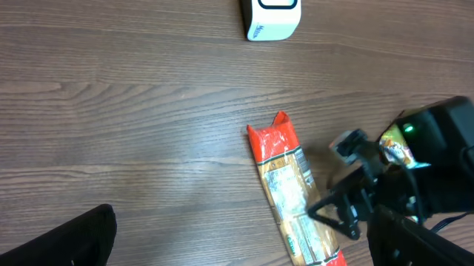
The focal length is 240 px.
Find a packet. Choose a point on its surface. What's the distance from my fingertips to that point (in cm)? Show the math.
Where the fingertips would meet: at (235, 218), depth ≈ 9.5 cm
Packet: at (286, 179), depth ≈ 39.9 cm
Forward = object depth - fingertip depth = 39.9 - 9.5 = 30.4 cm
Right of the fingertips ≈ 8.2 cm
Down from the fingertips ≈ 4.3 cm
Distance = √(forward² + right² + down²) = √(30.4² + 8.2² + 4.3²) = 31.8 cm
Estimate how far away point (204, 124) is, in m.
0.397
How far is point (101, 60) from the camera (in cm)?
37.1
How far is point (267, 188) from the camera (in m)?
0.397
